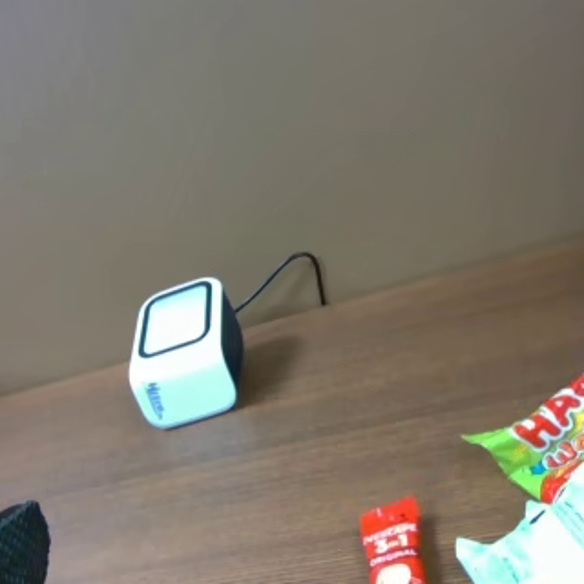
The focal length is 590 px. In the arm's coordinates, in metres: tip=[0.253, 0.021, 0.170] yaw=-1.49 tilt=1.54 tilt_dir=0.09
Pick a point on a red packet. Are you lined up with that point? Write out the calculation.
Red packet: pixel (393, 521)
Spot straight below the gripper: below the image
Gap right in the image ≈ -0.026 m
Gap up in the image ≈ 0.175 m
Image right, in the arm's axes = (cos(yaw), sin(yaw)) = (cos(-1.49), sin(-1.49)) = (0.081, -0.997)
Image up, in the arm's axes = (-sin(yaw), cos(yaw)) = (0.997, 0.081)
Move = gap right * image right + gap up * image up = -0.026 * (0.081, -0.997) + 0.175 * (0.997, 0.081) = (0.172, 0.040) m
Goal = tip + move = (0.253, 0.021) + (0.172, 0.040) = (0.425, 0.061) m
Distance to move = sqrt(0.172^2 + 0.040^2) = 0.177 m
Lined up (within 0.02 m)? 0.177 >= 0.02, so no
